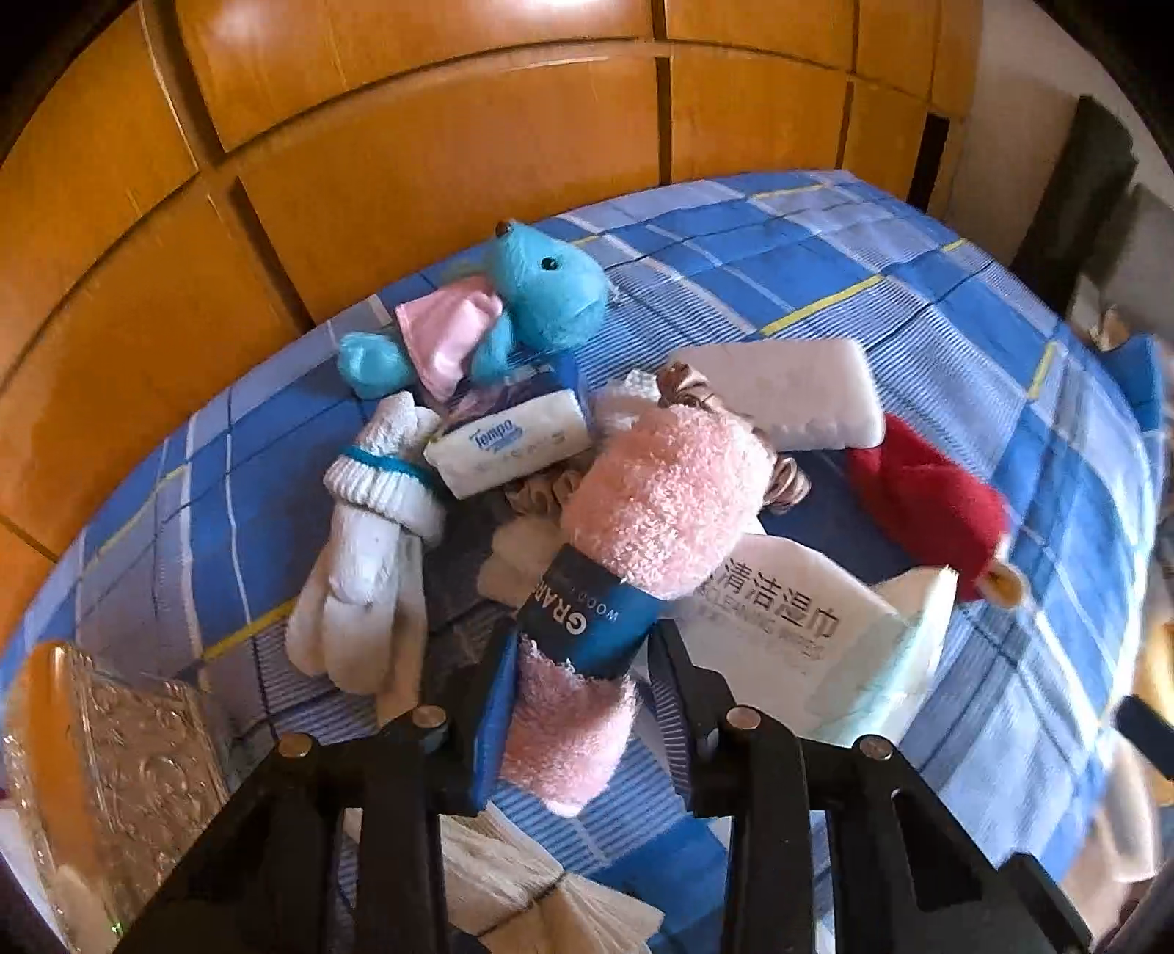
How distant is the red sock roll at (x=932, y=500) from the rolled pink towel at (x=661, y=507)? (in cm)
It's about 12.4 centimeters.
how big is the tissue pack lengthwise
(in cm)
close to 5.7 centimeters
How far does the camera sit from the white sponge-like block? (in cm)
Roughly 17.2 centimeters from the viewpoint.
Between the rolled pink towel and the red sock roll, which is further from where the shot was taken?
The more distant is the red sock roll.
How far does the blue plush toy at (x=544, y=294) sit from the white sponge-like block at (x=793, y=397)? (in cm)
12.4 centimeters
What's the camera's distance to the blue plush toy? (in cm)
I'd estimate 19.8 centimeters.
